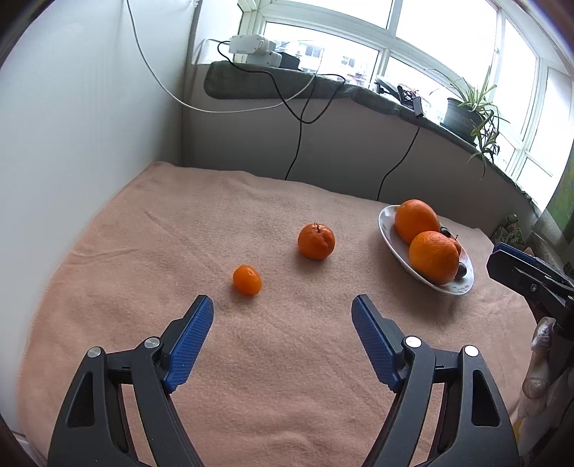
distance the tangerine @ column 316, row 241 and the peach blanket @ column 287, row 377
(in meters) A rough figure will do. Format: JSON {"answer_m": 0.14}
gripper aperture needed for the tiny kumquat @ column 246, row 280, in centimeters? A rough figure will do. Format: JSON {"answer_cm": 3}
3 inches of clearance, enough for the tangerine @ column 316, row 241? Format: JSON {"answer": true}
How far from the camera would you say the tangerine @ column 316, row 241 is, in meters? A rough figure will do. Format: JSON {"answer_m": 0.23}
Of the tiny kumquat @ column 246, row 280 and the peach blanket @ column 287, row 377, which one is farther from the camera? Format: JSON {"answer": "tiny kumquat"}
